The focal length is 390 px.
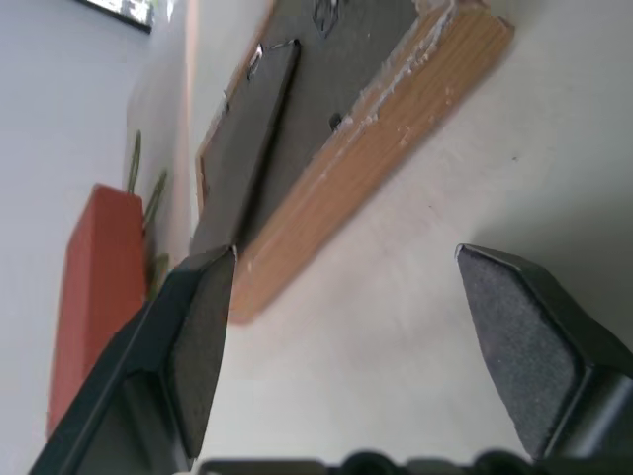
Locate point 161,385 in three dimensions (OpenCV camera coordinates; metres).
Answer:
(-0.024, 0.022, 0.059)

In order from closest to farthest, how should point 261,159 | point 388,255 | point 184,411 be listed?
point 184,411 < point 388,255 < point 261,159

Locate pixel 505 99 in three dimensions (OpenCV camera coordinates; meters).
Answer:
(0.048, -0.035, 0.098)

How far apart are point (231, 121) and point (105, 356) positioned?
196 millimetres

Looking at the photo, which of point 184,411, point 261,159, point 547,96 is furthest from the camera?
point 261,159

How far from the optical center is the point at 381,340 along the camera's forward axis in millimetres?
123

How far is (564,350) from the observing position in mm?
63

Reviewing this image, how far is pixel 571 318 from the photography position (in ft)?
0.221

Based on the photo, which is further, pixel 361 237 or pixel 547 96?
pixel 361 237

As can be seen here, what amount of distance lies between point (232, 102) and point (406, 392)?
0.666ft

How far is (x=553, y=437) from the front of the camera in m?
0.065

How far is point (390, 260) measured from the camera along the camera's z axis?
0.125 m

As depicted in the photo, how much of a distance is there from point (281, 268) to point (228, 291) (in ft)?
0.214

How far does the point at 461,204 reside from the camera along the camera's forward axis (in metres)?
0.106

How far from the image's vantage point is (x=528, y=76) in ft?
0.308

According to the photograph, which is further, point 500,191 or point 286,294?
point 286,294

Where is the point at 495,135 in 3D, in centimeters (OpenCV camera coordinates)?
(4.6, -2.7, 10.0)

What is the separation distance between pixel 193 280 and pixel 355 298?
0.241 feet

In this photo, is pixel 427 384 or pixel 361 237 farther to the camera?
pixel 361 237

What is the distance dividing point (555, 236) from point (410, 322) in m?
0.045

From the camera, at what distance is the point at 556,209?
0.088 meters

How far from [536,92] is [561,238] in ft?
0.117

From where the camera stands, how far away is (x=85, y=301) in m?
0.319
